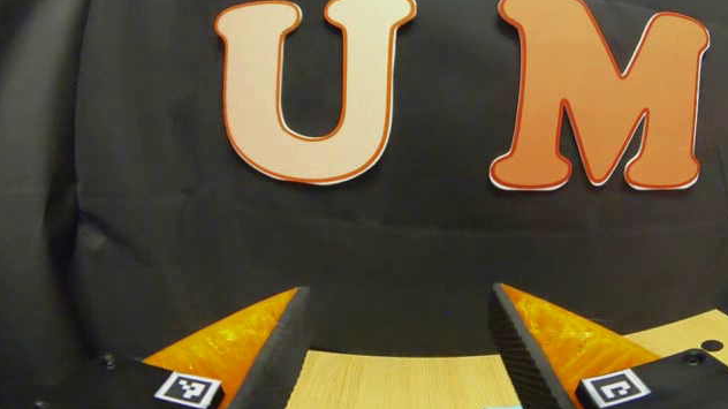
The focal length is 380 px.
camera distance: the spot at pixel x=574, y=139 less than the spot at pixel x=310, y=182?
a. No
b. Yes
b
Work out how far the table at x=357, y=401 is from the camera's viewpoint.
a. 36.7 centimeters
b. 74.8 centimeters
c. 25.7 centimeters
d. 52.4 centimeters
d
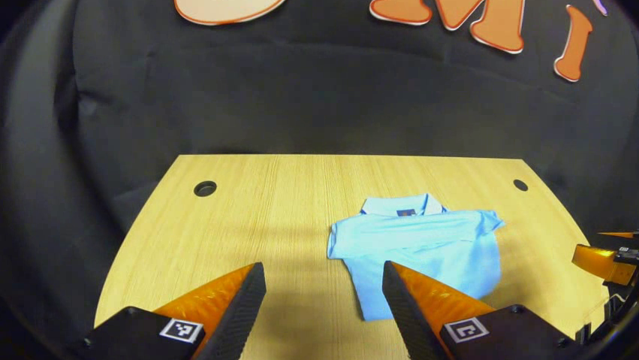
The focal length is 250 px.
camera distance: the counter at x=265, y=215 less than the shirt at x=418, y=248?
a. No
b. Yes
a
Work out how far the spot at pixel x=137, y=280 is from the camera's viewpoint.
a. 73.3 centimeters
b. 48.0 centimeters
c. 20.5 centimeters
d. 31.4 centimeters
d
